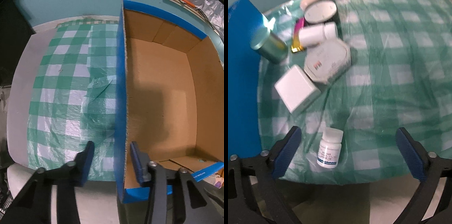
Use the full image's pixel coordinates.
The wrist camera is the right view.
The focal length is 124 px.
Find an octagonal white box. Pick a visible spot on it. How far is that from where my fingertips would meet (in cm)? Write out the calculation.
Where the fingertips would meet: pixel (348, 128), depth ≈ 12.9 cm
Octagonal white box: pixel (329, 61), depth ≈ 15.9 cm
Forward = object depth − fingertip depth = 15.9 − 12.9 = 3.0 cm
Right of the fingertips ≈ -2.6 cm
Down from the fingertips ≈ -8.1 cm
Distance = √(forward² + right² + down²) = √(3.0² + (-2.6)² + (-8.1)²) = 9.0 cm
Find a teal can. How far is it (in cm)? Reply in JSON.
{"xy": [269, 46], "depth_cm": 15.0}
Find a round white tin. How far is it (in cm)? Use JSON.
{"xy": [321, 12], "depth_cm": 16.9}
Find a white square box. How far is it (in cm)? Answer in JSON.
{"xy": [297, 88], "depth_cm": 15.1}
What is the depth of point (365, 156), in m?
0.151
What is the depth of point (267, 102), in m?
0.181
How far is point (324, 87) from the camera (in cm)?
17.4
